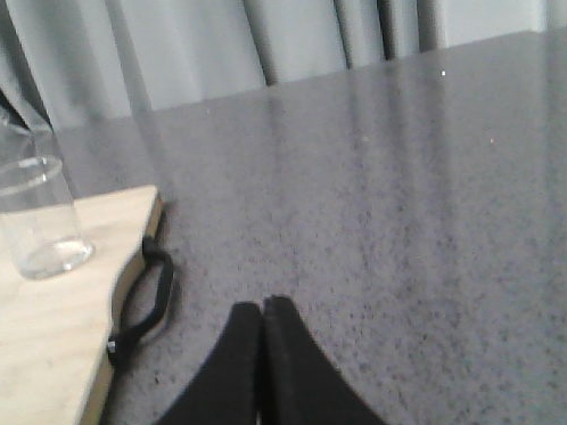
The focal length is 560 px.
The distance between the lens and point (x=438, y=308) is 11in.
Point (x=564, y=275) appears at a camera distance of 11in.
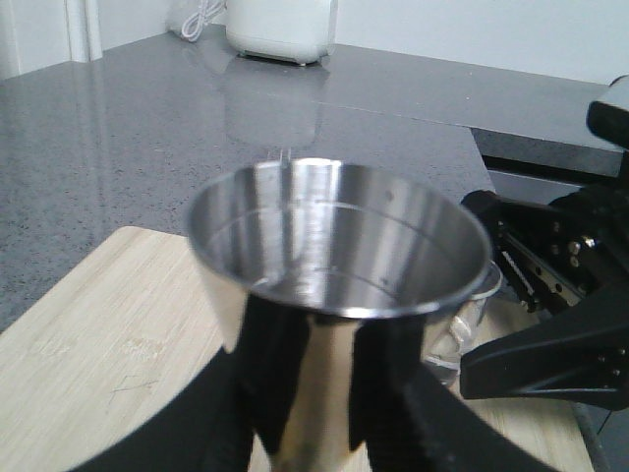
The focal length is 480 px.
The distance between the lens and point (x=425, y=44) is 47in.
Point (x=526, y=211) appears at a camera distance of 11in.
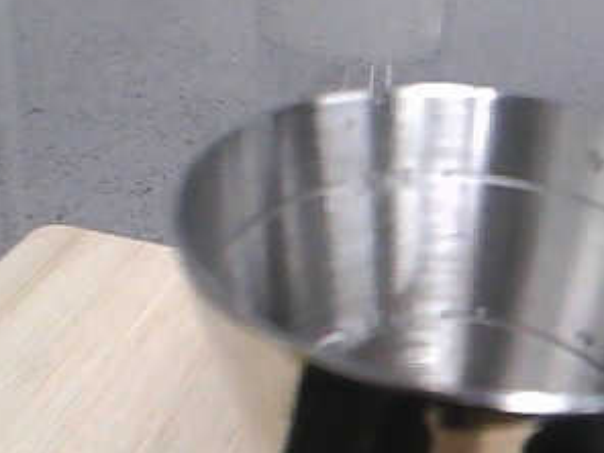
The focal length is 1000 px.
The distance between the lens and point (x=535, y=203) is 4in.
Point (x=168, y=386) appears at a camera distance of 11in.
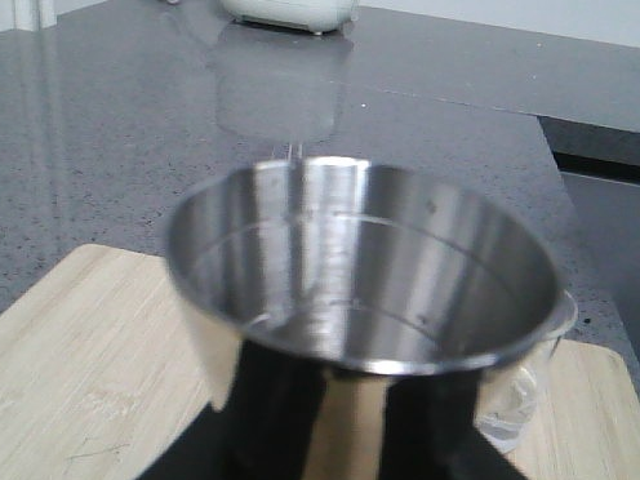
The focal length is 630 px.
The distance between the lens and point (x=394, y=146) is 23in.
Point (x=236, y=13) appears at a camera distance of 37in.
